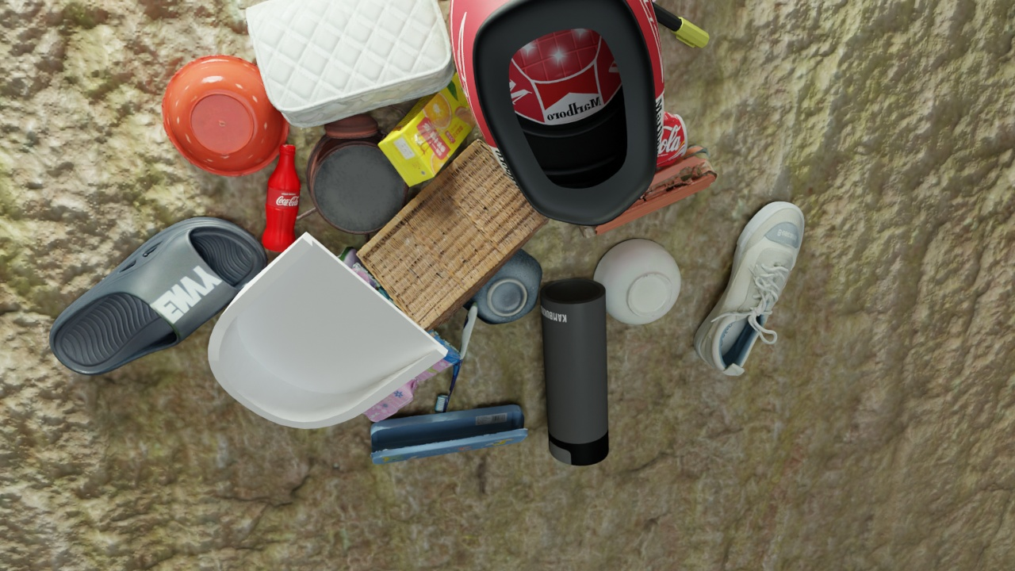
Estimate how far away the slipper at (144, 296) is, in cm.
80.7
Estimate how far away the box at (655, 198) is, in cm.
89.5
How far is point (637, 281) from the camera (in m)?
0.906
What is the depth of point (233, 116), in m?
0.747
